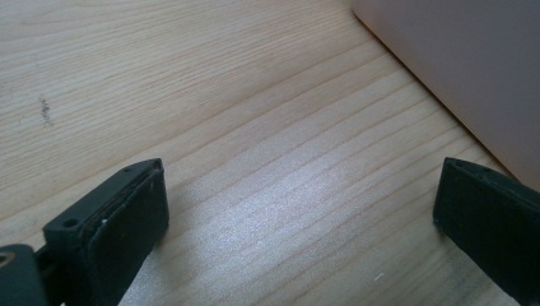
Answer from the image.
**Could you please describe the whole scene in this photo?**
The photo looks closely at a pale wooden surface with visible grain and a small dark mark near the left side. Two black gripper fingers reach in from the lower left and the right edge. A plain greyish object with a straight edge fills the upper right corner.

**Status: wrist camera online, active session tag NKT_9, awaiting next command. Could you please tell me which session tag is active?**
The active session tag is NKT_9.

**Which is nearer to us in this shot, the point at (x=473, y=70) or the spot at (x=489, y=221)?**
spot at (x=489, y=221)

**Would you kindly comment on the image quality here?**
Somewhat grainy, with a soft glare

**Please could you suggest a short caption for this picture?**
Gripper's view of a tabletop

